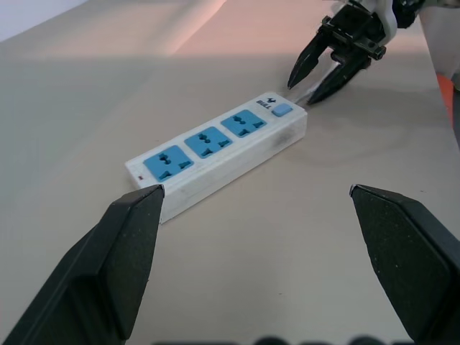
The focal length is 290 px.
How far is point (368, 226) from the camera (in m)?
0.092
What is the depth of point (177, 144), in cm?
26.9
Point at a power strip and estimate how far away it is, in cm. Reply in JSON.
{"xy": [194, 164], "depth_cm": 24.7}
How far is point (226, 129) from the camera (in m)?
0.280
